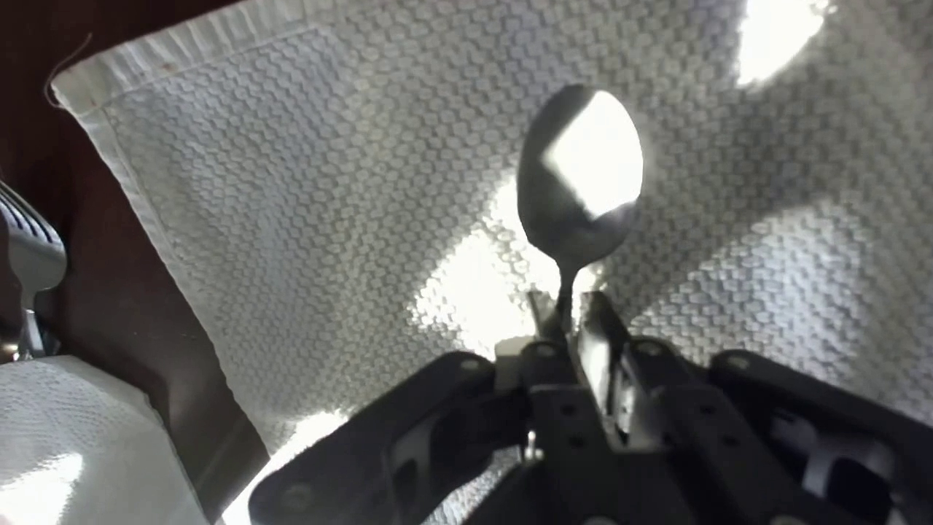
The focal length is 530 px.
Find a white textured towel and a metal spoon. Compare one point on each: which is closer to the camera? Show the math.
White textured towel: at (306, 160), depth: about 17.1 cm
Metal spoon: at (583, 212), depth: about 14.0 cm
Comparison: 14.0 < 17.1
Closer: metal spoon
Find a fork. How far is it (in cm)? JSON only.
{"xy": [36, 258], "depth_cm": 22.3}
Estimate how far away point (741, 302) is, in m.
0.159
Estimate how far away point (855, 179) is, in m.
0.136
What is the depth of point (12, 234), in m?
0.220
